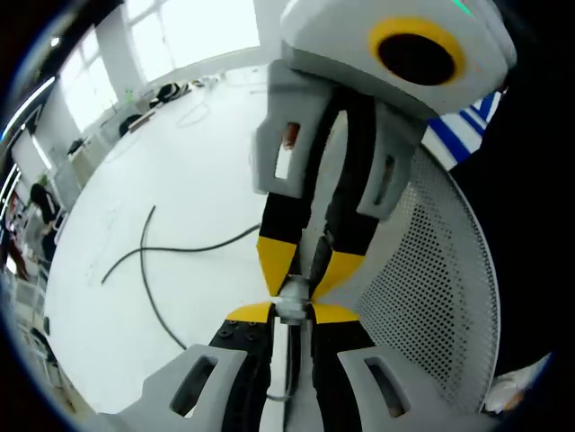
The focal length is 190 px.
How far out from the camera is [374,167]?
84 mm

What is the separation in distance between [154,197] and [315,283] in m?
0.52

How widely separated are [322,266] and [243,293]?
22.7 cm

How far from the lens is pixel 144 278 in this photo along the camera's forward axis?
30.1 cm

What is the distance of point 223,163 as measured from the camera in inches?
18.71

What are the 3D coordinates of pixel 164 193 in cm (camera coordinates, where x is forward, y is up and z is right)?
(43.4, 6.4, -34.3)

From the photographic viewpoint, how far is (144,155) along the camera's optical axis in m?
0.58

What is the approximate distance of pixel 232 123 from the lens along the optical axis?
1.994 feet

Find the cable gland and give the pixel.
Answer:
(289,295)

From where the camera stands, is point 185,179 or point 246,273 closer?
point 246,273

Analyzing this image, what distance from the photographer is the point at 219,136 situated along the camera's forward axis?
56.3 cm

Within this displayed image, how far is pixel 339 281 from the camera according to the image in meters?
0.10

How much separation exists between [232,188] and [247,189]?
39 millimetres

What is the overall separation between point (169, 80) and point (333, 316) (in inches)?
106.81

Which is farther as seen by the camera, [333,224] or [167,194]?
[167,194]

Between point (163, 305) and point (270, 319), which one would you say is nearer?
point (270, 319)

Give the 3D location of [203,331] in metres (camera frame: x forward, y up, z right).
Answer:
(0.250, -0.188, -0.144)

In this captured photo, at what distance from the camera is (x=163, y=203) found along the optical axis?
16.34 inches
